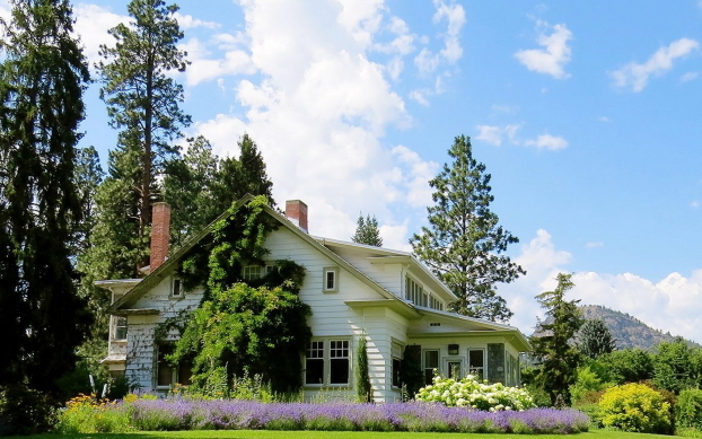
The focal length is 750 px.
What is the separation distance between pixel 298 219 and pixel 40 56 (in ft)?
39.3

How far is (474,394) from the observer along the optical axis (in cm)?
2323

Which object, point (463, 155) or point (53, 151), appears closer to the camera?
point (53, 151)

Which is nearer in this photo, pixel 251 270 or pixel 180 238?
pixel 251 270

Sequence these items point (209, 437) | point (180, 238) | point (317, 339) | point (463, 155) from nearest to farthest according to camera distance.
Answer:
point (209, 437)
point (317, 339)
point (180, 238)
point (463, 155)

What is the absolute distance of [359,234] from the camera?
7714 centimetres

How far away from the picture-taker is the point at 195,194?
46.0 meters

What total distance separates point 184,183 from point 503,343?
75.2 ft

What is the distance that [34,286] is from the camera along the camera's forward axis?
28713 mm

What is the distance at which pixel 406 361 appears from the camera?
96.2 ft

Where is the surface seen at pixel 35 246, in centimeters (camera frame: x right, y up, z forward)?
(-1193, -104, 2898)

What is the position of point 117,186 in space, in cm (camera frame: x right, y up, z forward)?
(-1291, 179, 4242)

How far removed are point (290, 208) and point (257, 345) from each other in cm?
768

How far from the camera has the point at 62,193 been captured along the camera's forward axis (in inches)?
1197

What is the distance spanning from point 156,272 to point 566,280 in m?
24.3

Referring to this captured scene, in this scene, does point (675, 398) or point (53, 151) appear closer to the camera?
point (53, 151)

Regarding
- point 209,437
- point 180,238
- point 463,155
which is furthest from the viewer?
point 463,155

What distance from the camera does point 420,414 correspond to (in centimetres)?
1935

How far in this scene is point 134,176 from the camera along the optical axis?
43541 millimetres

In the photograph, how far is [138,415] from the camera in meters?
18.1

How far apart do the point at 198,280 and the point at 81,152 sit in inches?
732

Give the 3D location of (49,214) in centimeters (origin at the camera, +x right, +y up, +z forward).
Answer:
(-1164, 16, 2958)

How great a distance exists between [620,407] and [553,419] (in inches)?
314
